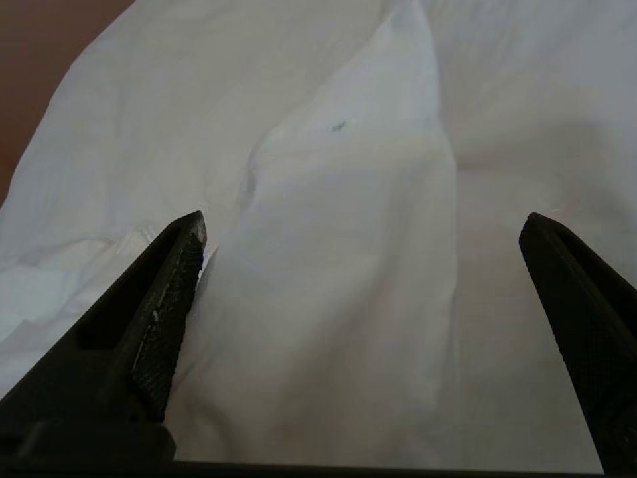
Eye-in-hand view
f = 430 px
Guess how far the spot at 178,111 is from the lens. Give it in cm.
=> 64.3 centimeters
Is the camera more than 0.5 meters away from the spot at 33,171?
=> Yes
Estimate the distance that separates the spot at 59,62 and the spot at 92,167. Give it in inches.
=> 57.6 inches
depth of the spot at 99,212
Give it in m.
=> 0.586 meters
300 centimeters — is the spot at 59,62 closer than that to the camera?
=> Yes
